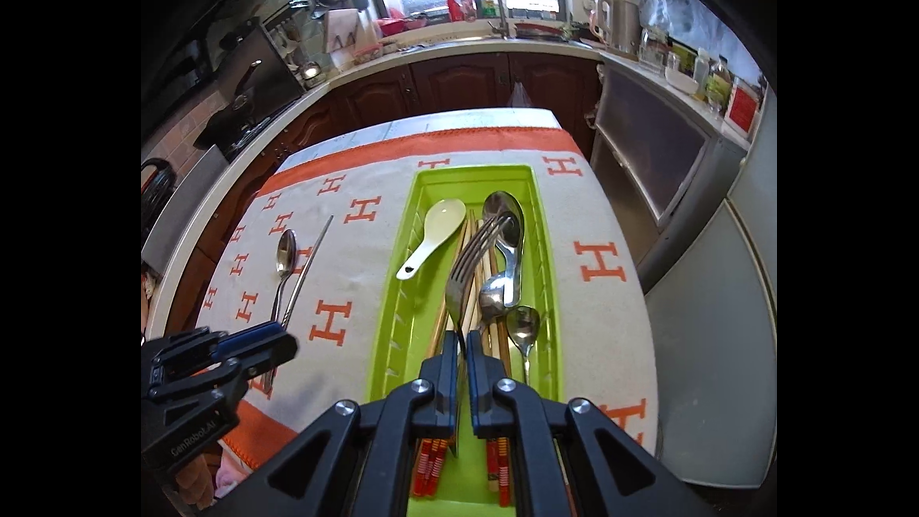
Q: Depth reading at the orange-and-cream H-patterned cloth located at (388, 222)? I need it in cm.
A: I'd say 26.6 centimetres.
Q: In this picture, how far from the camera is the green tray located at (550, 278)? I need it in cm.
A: About 15.2 centimetres from the camera.
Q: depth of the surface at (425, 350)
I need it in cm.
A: Approximately 18.2 centimetres.
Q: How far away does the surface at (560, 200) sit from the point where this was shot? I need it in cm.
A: Depth: 24.6 centimetres.
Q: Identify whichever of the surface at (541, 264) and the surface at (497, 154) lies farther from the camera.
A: I'd go with the surface at (497, 154).
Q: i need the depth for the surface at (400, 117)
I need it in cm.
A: 83.9 centimetres from the camera.
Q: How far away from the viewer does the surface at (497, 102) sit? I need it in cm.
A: Depth: 77.0 centimetres.
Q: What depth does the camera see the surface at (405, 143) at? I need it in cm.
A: Estimated at 36.0 centimetres.
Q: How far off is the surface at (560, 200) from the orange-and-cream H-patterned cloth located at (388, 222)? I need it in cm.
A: I get 19.7 centimetres.
